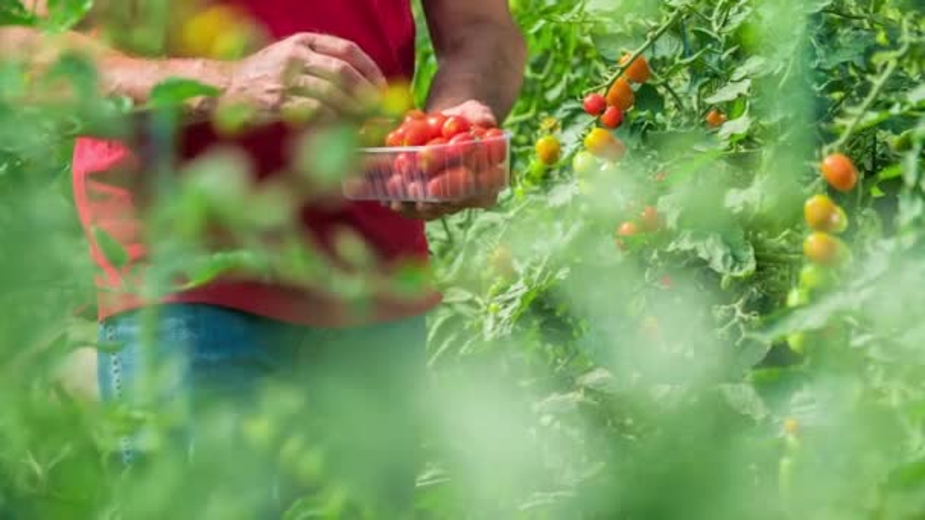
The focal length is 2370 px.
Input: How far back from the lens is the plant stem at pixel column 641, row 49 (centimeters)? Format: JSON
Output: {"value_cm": 281.5}
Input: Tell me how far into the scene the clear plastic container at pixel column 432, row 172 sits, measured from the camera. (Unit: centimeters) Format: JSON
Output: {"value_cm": 250.3}
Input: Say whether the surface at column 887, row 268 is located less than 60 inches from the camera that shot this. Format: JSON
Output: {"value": false}
